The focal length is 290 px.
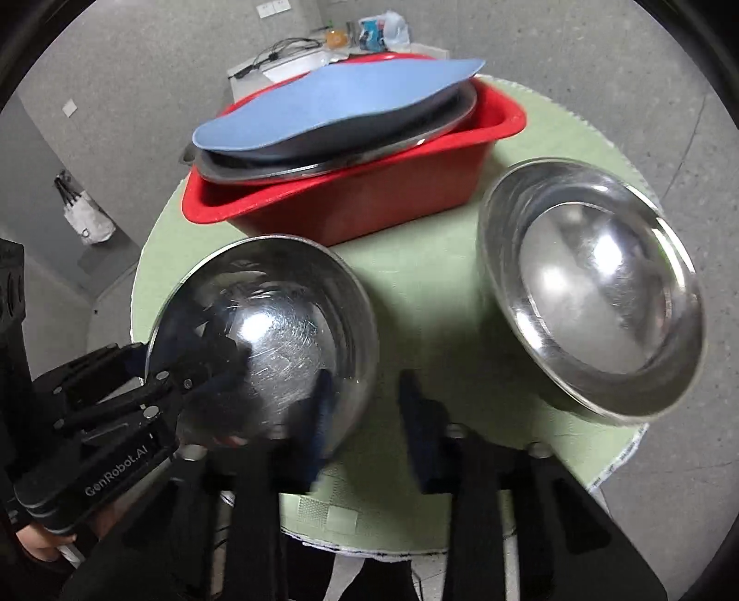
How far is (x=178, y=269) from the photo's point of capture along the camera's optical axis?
8.84 inches

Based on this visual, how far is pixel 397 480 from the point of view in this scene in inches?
5.15

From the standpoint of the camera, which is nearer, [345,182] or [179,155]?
[345,182]

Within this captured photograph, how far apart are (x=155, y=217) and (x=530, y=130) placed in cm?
209.8

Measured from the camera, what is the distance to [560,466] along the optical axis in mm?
57

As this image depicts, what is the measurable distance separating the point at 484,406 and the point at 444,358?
35 mm

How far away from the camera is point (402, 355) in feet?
0.52

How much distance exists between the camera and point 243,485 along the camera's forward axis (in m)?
0.06

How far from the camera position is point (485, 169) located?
0.679ft

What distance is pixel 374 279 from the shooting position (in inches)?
7.15

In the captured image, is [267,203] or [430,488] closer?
[430,488]

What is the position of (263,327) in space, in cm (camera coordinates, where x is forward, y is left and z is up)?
(15.4, 5.9, -0.7)

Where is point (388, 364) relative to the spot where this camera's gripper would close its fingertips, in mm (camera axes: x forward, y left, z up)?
(29, -10, 9)

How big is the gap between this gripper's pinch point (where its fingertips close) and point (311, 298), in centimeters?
5.7

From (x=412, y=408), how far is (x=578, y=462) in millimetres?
118

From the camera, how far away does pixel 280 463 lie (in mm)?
69

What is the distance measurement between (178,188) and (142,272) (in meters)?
0.13

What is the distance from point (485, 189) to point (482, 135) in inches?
3.66

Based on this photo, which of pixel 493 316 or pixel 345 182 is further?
pixel 493 316

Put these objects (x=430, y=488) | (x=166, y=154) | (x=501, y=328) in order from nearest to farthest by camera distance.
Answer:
(x=430, y=488)
(x=501, y=328)
(x=166, y=154)

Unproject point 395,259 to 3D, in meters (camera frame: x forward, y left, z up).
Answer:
(0.186, -0.017, 0.036)

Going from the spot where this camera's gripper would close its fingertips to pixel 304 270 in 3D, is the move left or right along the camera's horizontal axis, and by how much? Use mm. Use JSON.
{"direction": "left", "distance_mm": 34}

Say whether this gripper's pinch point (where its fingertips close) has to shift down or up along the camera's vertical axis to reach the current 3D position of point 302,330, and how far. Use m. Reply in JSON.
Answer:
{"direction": "up", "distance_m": 0.028}

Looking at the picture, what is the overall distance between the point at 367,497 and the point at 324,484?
2.5 centimetres

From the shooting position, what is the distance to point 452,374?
149 mm

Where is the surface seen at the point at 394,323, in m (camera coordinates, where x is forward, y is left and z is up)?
(0.168, -0.015, -0.005)

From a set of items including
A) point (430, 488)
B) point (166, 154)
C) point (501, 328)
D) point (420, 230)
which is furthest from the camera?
point (166, 154)
